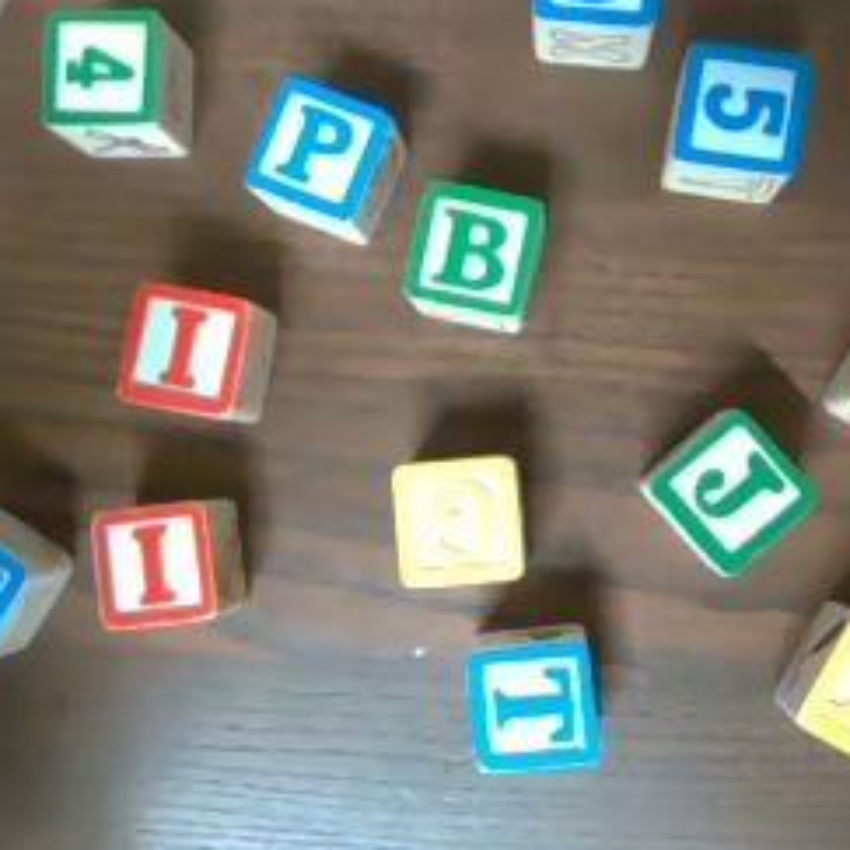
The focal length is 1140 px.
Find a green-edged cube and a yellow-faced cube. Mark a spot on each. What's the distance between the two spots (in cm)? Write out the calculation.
Green-edged cube: at (477, 243), depth: about 27.9 cm
Yellow-faced cube: at (459, 540), depth: about 27.8 cm
Gap across the image: about 7.3 cm
Depth gap = 27.9 - 27.8 = 0.1 cm
Straight-line distance = sqrt(gap across the image^2 + depth gap^2) = sqrt(7.3^2 + 0.1^2) = 7.3 cm
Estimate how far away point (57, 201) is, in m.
0.320
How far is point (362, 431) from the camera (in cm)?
31.1
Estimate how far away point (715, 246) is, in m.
0.304
